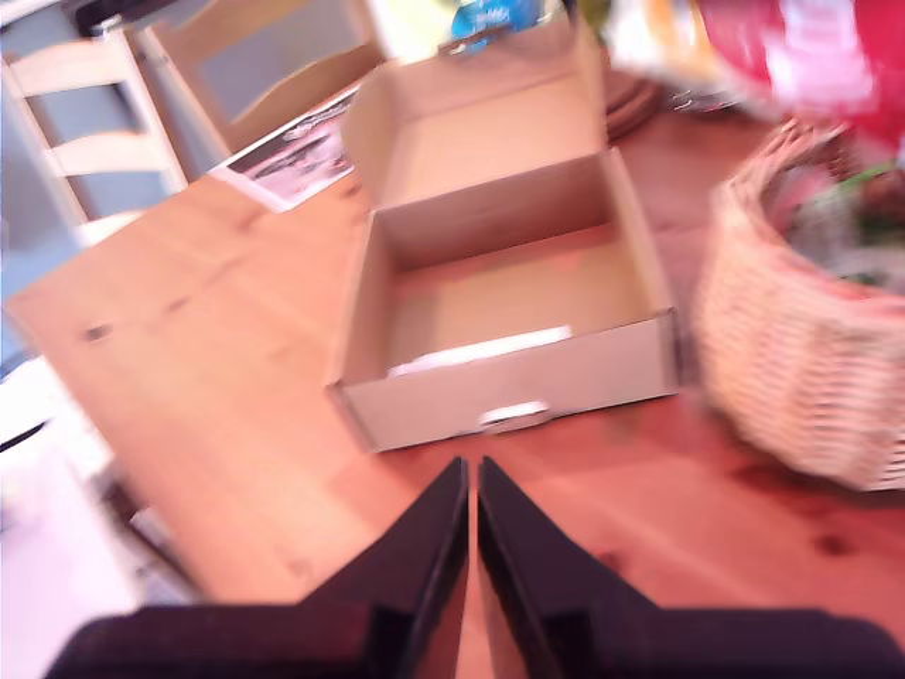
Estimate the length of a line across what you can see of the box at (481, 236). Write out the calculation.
Physical span ≈ 20.1 cm
Opposite edges: (355, 265), (636, 202)
Span in pixels = √((636 − 355)² + (265 − 202)²) = 288 px
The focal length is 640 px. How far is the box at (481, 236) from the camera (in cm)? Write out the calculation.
Distance from the camera = focal length × physical span / span in pixels = 640 × 20.1 / 288 = 44.7 cm
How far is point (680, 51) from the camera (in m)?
0.297
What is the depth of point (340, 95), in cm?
94.4
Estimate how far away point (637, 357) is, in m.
0.360
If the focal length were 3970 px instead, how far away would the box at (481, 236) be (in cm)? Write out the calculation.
Distance from the camera = focal length × physical span / span in pixels = 3970 × 20.1 / 288 = 277.1 cm
